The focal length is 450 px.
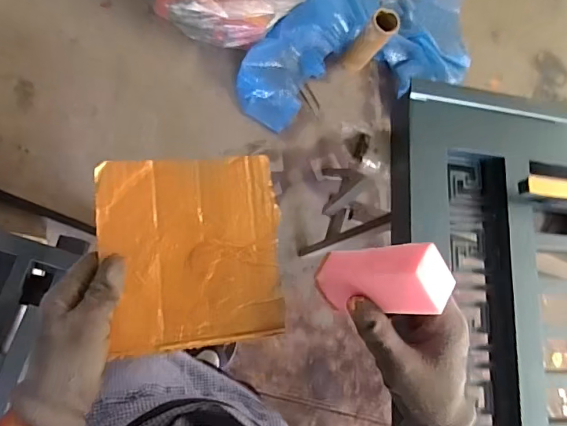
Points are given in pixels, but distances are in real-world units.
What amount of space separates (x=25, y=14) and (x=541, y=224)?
1.609 meters

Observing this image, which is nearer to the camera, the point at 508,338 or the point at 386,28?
the point at 508,338

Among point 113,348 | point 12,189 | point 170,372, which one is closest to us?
point 113,348

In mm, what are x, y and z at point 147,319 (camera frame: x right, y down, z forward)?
(-113, 88, 372)

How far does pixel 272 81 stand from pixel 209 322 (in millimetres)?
1285

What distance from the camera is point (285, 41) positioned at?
154.5 centimetres

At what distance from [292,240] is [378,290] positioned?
46.99 inches

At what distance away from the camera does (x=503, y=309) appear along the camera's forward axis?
784mm

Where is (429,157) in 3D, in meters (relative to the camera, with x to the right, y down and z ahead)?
(0.250, -0.096, 0.770)

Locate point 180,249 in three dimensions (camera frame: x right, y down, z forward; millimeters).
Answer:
(-88, 31, 385)

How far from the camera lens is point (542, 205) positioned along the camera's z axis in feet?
2.891

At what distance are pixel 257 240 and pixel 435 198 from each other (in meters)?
0.460

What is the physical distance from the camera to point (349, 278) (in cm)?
34.0

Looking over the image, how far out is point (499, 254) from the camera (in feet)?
2.638

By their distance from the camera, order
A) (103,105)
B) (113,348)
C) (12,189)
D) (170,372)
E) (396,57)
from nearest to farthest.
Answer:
(113,348)
(170,372)
(12,189)
(103,105)
(396,57)

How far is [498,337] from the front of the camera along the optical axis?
0.783m

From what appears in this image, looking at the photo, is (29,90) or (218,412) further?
(29,90)

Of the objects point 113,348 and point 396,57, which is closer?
point 113,348

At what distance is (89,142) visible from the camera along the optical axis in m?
1.450

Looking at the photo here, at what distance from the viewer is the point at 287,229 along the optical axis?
59.56 inches

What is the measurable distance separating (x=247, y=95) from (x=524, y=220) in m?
0.996

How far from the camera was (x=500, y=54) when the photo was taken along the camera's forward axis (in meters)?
2.058

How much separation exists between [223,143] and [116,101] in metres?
0.380
